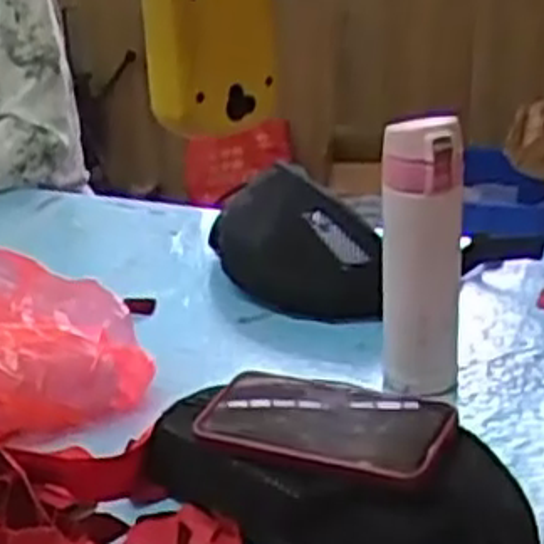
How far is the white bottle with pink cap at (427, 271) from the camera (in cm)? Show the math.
Opposite edges: (421, 117), (421, 395)
True size ≈ 21.3 cm
Size in pixels = 395 - 117 = 278 px
Focal length ≈ 1020 px
Distance from the camera = focal length · true size / size in pixels = 1020 · 21.3 / 278 = 78.2 cm
